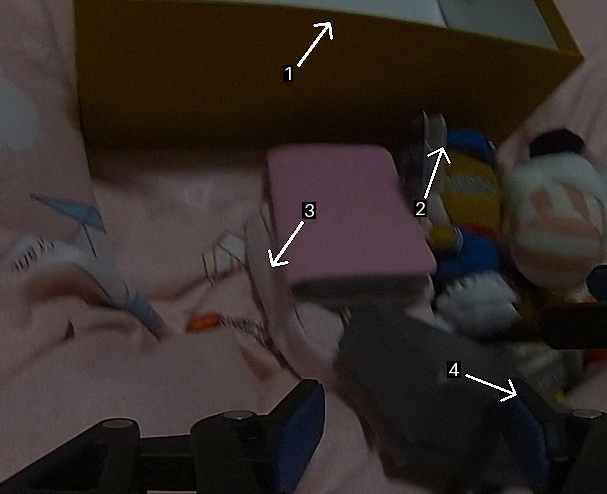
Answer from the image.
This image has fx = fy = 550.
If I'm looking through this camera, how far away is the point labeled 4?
4.6 in
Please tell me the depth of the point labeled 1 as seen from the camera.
10.1 in
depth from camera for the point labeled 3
10.8 in
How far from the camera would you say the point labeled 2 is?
10.8 in
